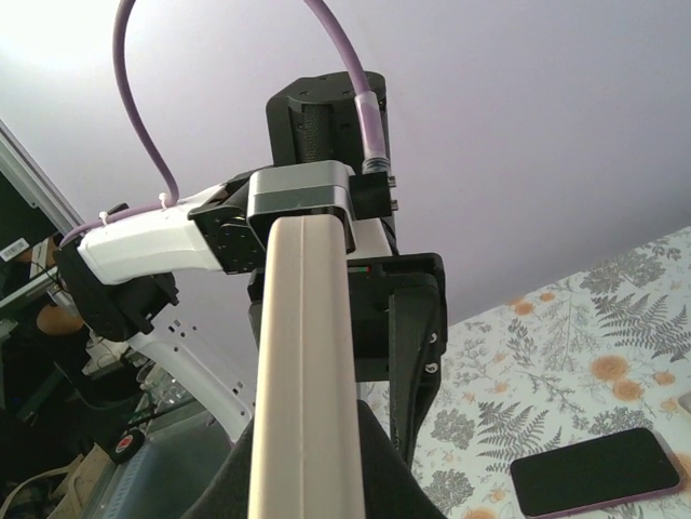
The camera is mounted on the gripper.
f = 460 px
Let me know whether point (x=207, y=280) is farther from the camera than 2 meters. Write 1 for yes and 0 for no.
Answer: 0
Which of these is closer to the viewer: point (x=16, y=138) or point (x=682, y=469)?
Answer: Point (x=682, y=469)
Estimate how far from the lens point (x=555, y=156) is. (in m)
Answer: 0.737 meters
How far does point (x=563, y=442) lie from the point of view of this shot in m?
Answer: 0.537 meters
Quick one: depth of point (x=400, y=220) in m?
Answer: 0.783 meters
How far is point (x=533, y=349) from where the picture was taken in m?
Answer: 0.670 meters
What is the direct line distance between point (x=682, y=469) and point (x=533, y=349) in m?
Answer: 0.230 meters
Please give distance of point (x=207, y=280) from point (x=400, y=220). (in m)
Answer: 0.364 meters
